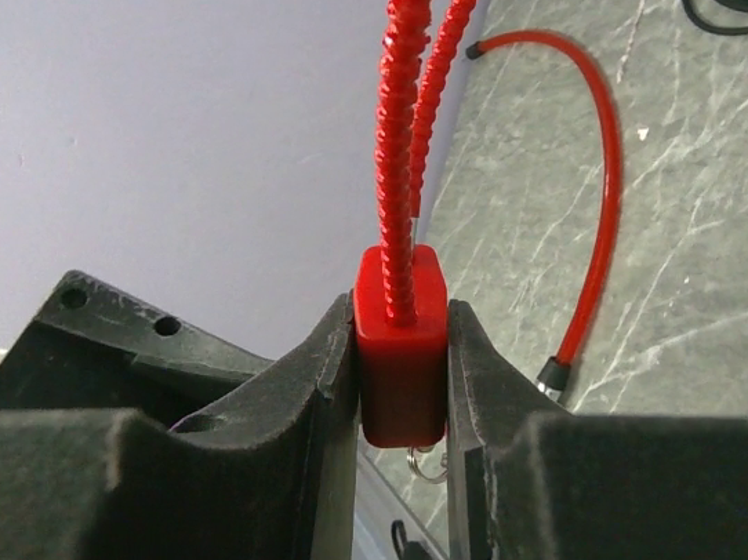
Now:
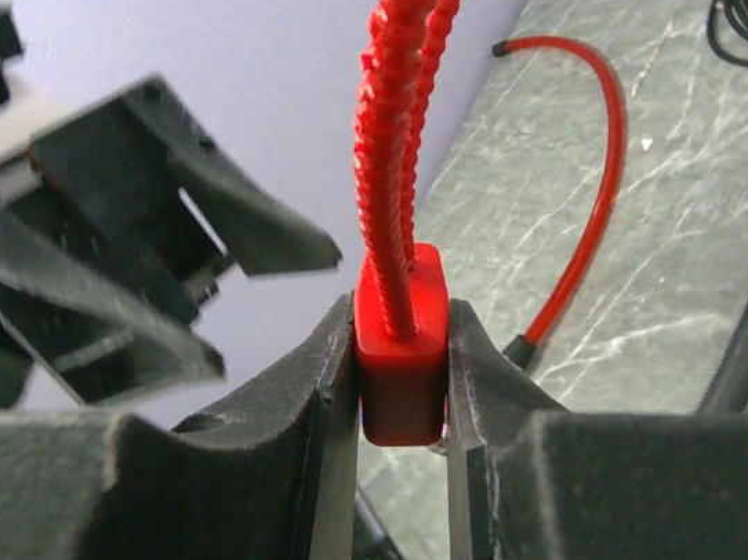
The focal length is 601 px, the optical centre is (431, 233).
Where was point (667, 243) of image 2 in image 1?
[685, 239]
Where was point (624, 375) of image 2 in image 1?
[667, 388]
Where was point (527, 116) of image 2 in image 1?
[515, 119]
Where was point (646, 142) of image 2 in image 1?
[642, 132]
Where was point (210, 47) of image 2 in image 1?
[182, 120]
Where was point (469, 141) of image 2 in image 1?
[463, 153]
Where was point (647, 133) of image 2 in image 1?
[641, 121]
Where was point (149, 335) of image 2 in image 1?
hidden
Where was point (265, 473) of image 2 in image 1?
on the gripper
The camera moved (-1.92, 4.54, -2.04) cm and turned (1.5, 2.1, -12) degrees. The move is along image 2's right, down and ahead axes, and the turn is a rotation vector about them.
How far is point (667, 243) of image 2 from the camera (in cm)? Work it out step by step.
Match in image 1: (685, 239)
Lens distortion: small
With the camera's turn undone = (685, 239) rotated by (-1.5, -2.1, 12) degrees = (652, 304)
Parallax in y = 304 − 243 = 61 px
Pixels from centre = 304 − 233 = 71 px
Depth = (focal length × move down − pixels from centre × move ahead) / parallax = (601 × 4.54 − 71 × (-2.04)) / 61 = (2728.54 − (-144.84)) / 61 = 2873.38 / 61 = 47.1 cm
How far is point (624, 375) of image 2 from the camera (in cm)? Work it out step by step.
Match in image 1: (667, 388)
Lens distortion: small
With the camera's turn undone = (667, 388) rotated by (-1.5, -2.1, 12) degrees = (605, 446)
Parallax in y = 446 − 375 = 71 px
Pixels from centre = 446 − 233 = 213 px
Depth = (focal length × move down − pixels from centre × move ahead) / parallax = (601 × 4.54 − 213 × (-2.04)) / 71 = (2728.54 − (-434.52)) / 71 = 3163.06 / 71 = 44.6 cm
